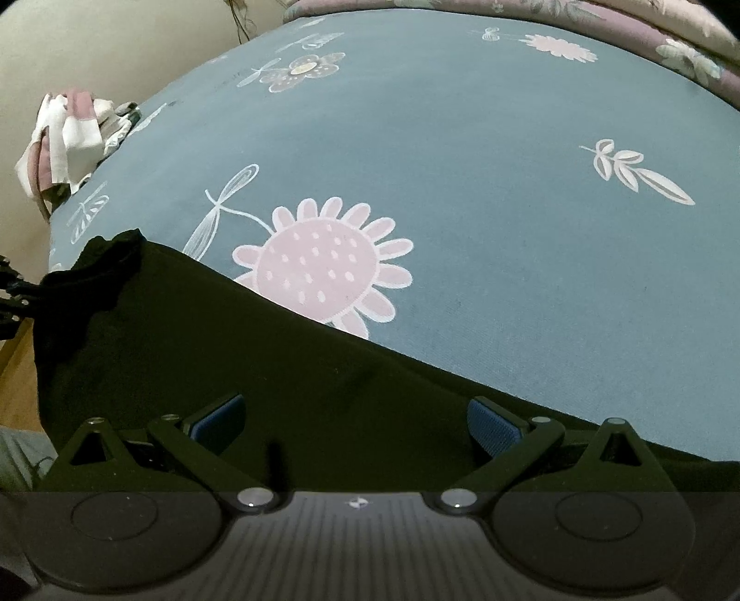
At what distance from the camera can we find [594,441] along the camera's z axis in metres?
0.070

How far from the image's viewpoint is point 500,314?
0.190 m

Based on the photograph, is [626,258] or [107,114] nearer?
[626,258]

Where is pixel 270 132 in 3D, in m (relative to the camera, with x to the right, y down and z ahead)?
(-0.110, -0.229, 0.371)

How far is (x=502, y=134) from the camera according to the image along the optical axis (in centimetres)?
27.6

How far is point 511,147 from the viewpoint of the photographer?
26.3cm

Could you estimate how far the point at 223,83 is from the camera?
596 mm

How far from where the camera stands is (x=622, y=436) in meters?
0.070

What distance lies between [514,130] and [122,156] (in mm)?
735

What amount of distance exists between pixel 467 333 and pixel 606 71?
1.769 ft

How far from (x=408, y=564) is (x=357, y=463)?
4.83 inches

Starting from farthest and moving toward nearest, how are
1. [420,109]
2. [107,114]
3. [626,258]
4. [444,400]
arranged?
[107,114] > [420,109] > [626,258] > [444,400]

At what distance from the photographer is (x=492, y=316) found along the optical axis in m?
0.190

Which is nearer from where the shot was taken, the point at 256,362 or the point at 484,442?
the point at 484,442

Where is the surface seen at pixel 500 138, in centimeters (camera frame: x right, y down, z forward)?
(13.2, -16.8, 27.2)

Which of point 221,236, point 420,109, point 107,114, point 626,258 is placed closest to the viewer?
point 626,258

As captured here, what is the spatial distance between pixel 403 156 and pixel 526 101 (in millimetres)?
184

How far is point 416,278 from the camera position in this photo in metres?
0.216

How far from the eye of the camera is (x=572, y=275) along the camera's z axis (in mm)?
189

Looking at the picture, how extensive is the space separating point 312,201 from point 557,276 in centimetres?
20.0

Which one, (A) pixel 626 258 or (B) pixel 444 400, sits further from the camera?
(A) pixel 626 258

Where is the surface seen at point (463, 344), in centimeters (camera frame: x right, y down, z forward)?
(5.8, 1.5, 18.6)

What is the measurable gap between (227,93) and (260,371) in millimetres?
612
